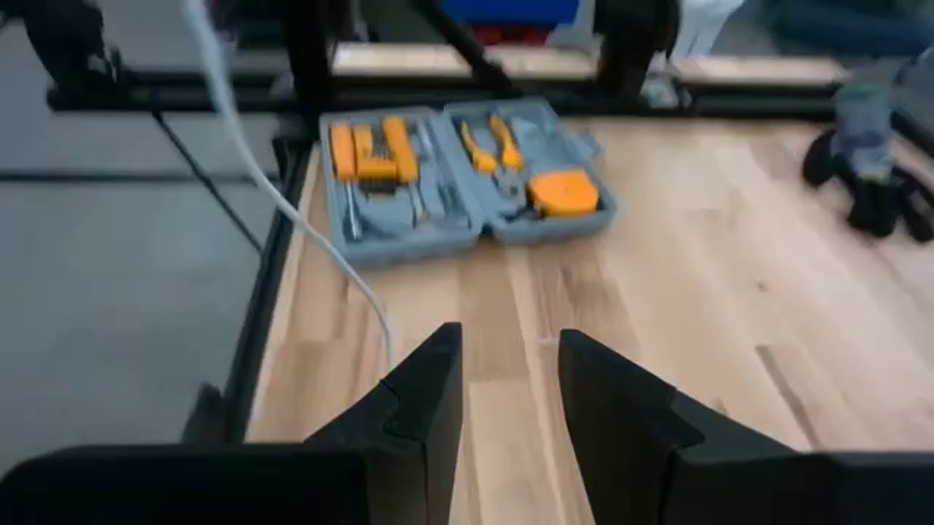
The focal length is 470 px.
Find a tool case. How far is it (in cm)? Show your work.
Pixel: (464, 210)
Edges: (327, 192), (593, 170)
Size in the image = √((593 - 327)² + (192 - 170)²) = 267 px
Physical size ≈ 24.9 cm
Depth = focal length · physical size / size in the image = 470 · 24.9 / 267 = 43.8 cm
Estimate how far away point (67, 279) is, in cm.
125.9
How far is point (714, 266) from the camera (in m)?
0.414
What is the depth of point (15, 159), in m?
1.567
